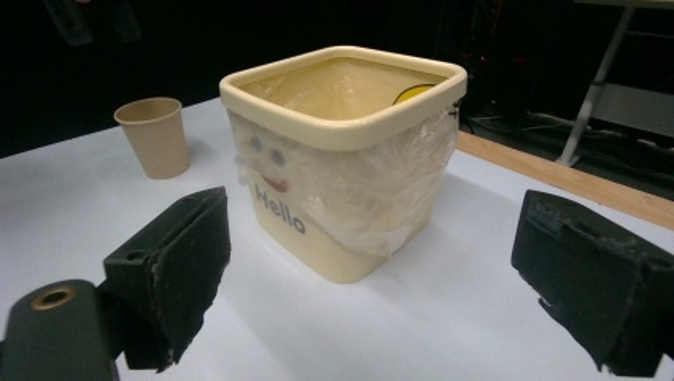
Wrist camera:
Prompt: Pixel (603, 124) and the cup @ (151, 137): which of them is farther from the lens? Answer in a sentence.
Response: Pixel (603, 124) sits farther back.

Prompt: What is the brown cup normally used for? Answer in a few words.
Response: Holding drinks

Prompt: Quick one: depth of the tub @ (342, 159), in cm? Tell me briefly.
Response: Roughly 21.2 cm.

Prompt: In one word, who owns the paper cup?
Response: Unknown

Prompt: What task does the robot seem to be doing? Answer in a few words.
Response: Possibly reaching towards the bin

